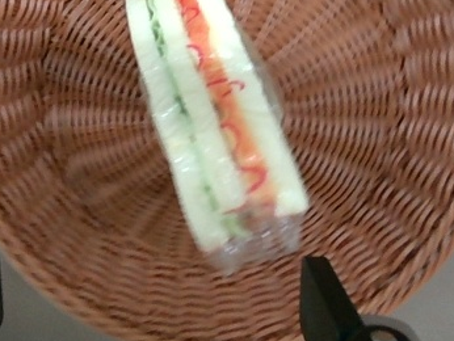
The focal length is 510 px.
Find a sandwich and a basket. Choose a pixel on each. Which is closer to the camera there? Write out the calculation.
Sandwich: at (211, 134), depth: about 21.5 cm
Basket: at (400, 106), depth: about 30.5 cm
Compare the depths: 21.5 < 30.5
Closer to the camera: sandwich
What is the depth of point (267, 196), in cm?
20.2
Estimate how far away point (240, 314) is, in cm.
31.9
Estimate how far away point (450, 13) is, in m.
0.255
